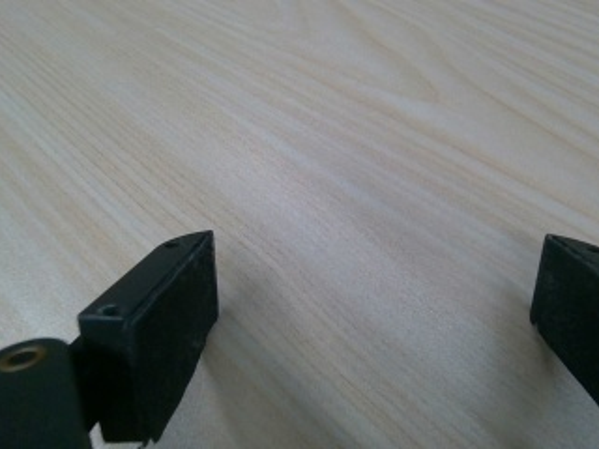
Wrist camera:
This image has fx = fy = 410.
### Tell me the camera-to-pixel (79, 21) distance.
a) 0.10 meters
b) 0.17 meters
b

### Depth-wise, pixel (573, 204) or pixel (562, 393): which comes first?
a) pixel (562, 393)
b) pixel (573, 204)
a

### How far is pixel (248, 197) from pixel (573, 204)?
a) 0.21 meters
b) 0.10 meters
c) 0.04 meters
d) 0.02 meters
b

